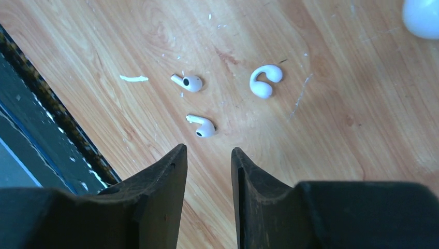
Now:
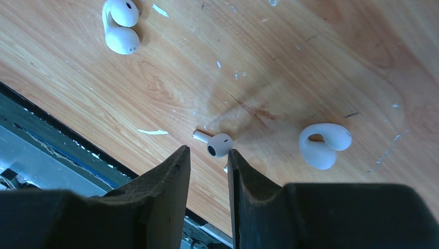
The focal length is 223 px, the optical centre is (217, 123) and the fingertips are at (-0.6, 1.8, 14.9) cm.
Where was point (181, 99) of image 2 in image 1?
[173, 44]
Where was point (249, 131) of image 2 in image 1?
[216, 75]
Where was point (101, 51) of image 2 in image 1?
out of view
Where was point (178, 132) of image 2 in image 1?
[158, 77]
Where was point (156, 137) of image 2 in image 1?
[134, 85]
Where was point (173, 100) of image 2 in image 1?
[165, 45]
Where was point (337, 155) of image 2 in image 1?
[273, 93]
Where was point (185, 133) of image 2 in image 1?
[163, 78]
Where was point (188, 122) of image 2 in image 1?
[170, 67]
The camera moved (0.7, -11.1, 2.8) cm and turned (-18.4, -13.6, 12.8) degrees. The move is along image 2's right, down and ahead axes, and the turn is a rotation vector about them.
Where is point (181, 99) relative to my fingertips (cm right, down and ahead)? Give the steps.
Match in image 1: (173, 44)
Lens distortion: small
Without the rotation = (173, 44) rotated by (18.4, 13.6, -12.8) degrees = (196, -38)
Shift in y = -38 - 99 = -137 px
Pixels from centre = -38 - 123 = -161 px
Depth = (focal length * move down - pixels from centre * move ahead) / shift = (223 * (-11.1) - (-161) * 2.8) / (-137) = (-2475.3 - (-450.8)) / (-137) = -2024.5 / (-137) = 14.8 cm
Right of the camera = (x - centre x) * depth / focal length = (181 - 217) * 14.8 / 223 = -2.4 cm
Down from the camera = (y - centre y) * depth / focal length = (99 - 123) * 14.8 / 223 = -1.6 cm
From the fingertips = (right, down, depth) - fingertips = (-2.4, -1.6, 14.8) - (-0.6, 1.8, 14.9) = (-1.8, -3.4, -0.1) cm
Between the fingers? no
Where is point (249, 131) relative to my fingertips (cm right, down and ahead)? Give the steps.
Match in image 1: (216, 75)
Lens distortion: small
Without the rotation = (216, 75) rotated by (18.4, 13.6, -12.8) degrees = (252, -15)
Shift in y = -15 - 131 = -146 px
Pixels from centre = -15 - 123 = -138 px
Depth = (focal length * move down - pixels from centre * move ahead) / shift = (223 * (-11.1) - (-138) * 2.8) / (-146) = (-2475.3 - (-386.4)) / (-146) = -2088.9 / (-146) = 14.3 cm
Right of the camera = (x - centre x) * depth / focal length = (249 - 217) * 14.3 / 223 = 2.1 cm
Down from the camera = (y - centre y) * depth / focal length = (131 - 123) * 14.3 / 223 = 0.5 cm
From the fingertips = (right, down, depth) - fingertips = (2.1, 0.5, 14.3) - (-0.6, 1.8, 14.9) = (2.7, -1.3, -0.6) cm
Between the fingers? maybe
